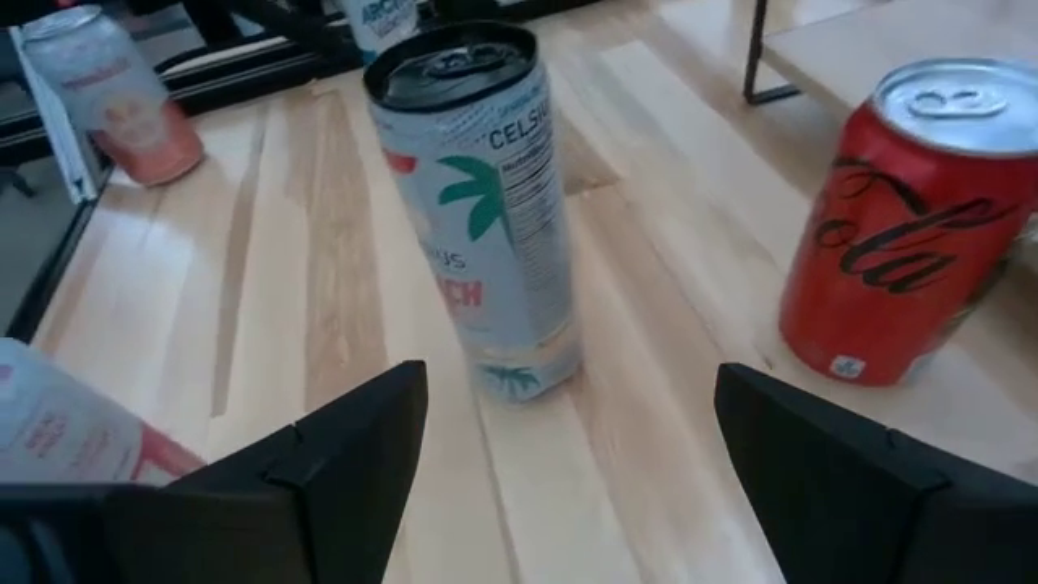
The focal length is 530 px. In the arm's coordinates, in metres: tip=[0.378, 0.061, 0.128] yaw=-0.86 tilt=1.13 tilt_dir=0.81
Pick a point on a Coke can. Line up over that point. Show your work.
Coke can: at (909, 227)
Going straight down, the gripper lands at: (620, 572)
Gap right in the image ~ 0.106 m
Gap up in the image ~ 0.068 m
Image right, in the arm's axes = (cos(yaw), sin(yaw)) = (cos(-0.86), sin(-0.86)) = (0.652, -0.758)
Image up, in the arm's axes = (-sin(yaw), cos(yaw)) = (0.758, 0.652)
Move = gap right * image right + gap up * image up = 0.106 * (0.652, -0.758) + 0.068 * (0.758, 0.652) = (0.121, -0.036) m
Goal = tip + move = (0.378, 0.061) + (0.121, -0.036) = (0.499, 0.025) m
Length of the move = sqrt(0.121**2 + (-0.036)**2) = 0.126 m
Already lined up (within 0.02 m)? 0.126 >= 0.02, so no
